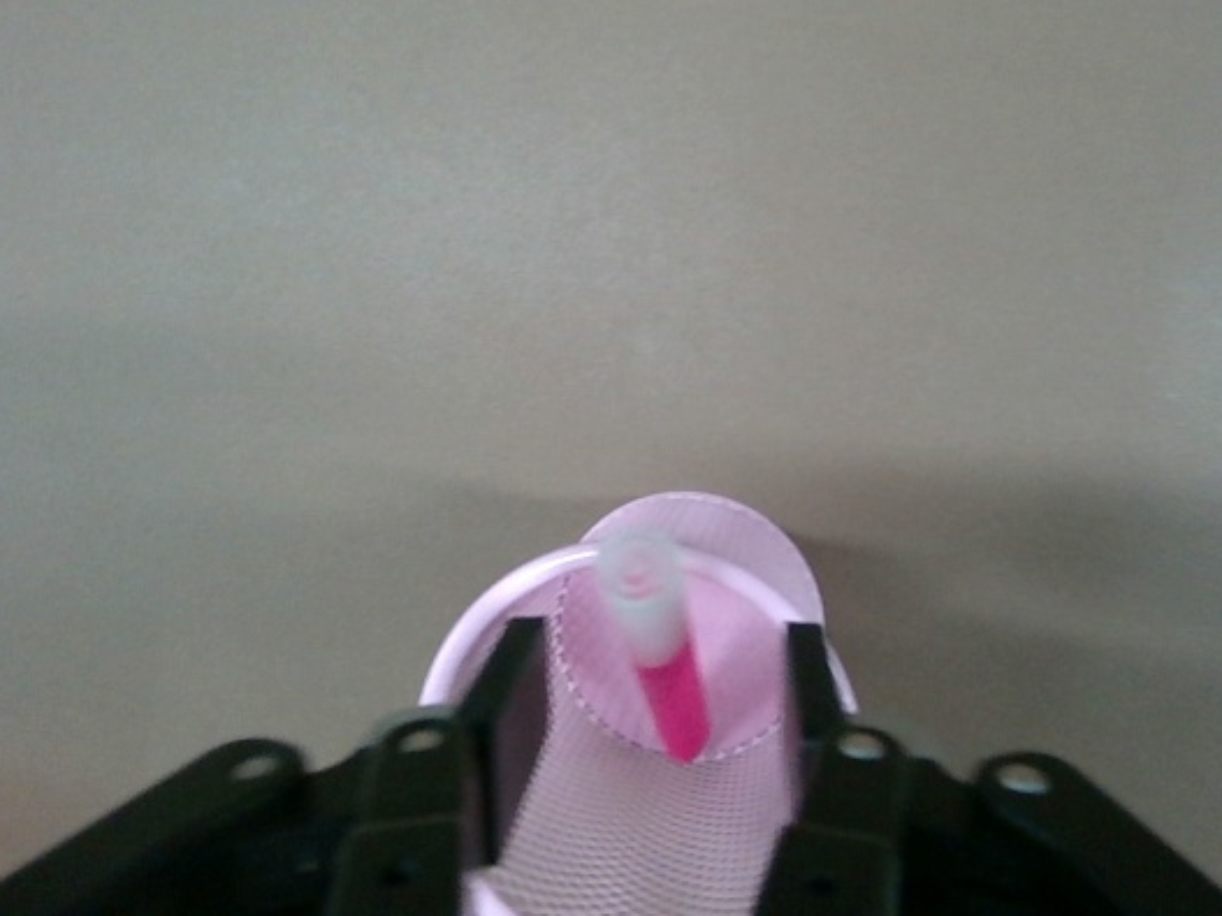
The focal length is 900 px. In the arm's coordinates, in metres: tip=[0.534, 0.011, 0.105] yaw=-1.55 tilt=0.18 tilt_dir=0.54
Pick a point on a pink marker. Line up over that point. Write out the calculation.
Pink marker: at (671, 685)
Going straight down, the gripper lands at: (685, 663)
Gap right in the image ≈ -0.005 m
Gap up in the image ≈ -0.009 m
Image right, in the arm's axes = (cos(yaw), sin(yaw)) = (cos(-1.55), sin(-1.55)) = (0.021, -1.000)
Image up, in the arm's axes = (-sin(yaw), cos(yaw)) = (1.000, 0.021)
Move = gap right × image right + gap up × image up = -0.005 × (0.021, -1.000) + (-0.009) × (1.000, 0.021) = (-0.009, 0.005) m
Target = tip + move = (0.534, 0.011) + (-0.009, 0.005) = (0.525, 0.016) m
Length of the move = √((-0.009)² + 0.005²) = 0.010 m
Already lined up (within 0.02 m)? 0.010 < 0.02, so yes
